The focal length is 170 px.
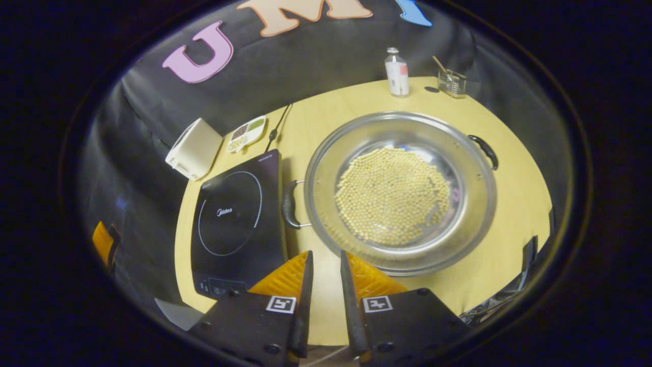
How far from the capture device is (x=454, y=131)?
0.616ft

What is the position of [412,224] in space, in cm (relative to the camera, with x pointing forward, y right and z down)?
(21.8, 12.9, 6.2)

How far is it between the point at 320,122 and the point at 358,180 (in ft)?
0.79

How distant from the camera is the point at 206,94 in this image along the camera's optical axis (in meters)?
0.36

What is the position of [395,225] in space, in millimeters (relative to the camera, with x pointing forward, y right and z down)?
(227, 103, 64)

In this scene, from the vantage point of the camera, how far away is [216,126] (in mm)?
511

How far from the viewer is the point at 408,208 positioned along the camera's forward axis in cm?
23.2

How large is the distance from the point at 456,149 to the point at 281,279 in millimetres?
298

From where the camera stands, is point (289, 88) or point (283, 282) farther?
point (289, 88)

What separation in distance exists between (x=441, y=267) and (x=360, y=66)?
2.094 ft

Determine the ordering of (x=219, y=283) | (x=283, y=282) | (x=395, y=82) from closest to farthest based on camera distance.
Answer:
(x=283, y=282) → (x=219, y=283) → (x=395, y=82)

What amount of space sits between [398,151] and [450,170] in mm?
108

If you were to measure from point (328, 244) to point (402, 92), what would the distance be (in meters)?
0.47

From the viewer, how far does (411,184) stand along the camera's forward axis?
0.820 ft

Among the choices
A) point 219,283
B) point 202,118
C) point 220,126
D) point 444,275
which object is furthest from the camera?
point 220,126

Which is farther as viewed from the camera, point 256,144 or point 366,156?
point 256,144

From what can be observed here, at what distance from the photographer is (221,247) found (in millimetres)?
232

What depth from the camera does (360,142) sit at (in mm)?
284

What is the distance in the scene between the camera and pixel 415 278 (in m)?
0.17

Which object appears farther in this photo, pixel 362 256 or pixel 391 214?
pixel 391 214

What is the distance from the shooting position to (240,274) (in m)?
0.20

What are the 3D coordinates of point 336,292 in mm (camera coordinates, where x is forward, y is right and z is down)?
(197, 14, 178)

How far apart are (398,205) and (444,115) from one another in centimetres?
31.9
